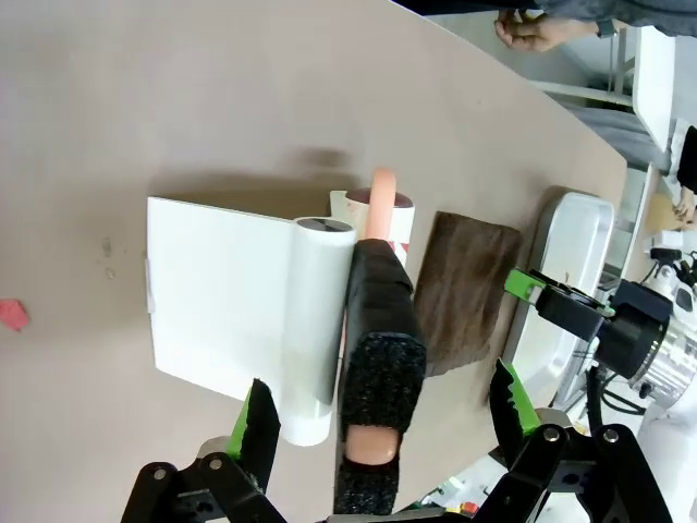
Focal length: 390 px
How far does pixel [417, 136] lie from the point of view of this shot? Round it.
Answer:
It's 0.28 meters away.
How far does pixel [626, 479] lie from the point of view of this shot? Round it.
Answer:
It's 0.07 meters away.
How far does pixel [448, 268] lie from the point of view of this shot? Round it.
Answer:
It's 0.35 meters away.
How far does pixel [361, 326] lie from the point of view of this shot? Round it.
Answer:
It's 0.10 meters away.
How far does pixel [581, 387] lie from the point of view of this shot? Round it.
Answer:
It's 1.96 meters away.
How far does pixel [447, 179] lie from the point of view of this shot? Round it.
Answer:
It's 0.32 meters away.
